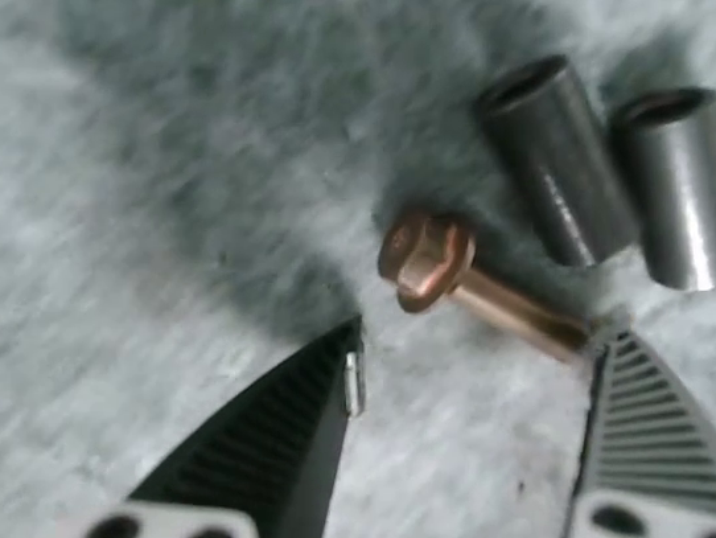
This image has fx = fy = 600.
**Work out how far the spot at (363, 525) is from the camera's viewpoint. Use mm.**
Approximately 140mm.

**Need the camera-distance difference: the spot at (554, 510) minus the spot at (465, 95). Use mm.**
Approximately 40mm.

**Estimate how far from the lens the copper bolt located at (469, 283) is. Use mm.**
Approximately 115mm.

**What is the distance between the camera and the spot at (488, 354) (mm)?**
Approximately 129mm.

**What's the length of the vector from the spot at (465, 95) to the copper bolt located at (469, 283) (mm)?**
Approximately 35mm.

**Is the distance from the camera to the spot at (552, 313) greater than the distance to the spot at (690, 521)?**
Yep.

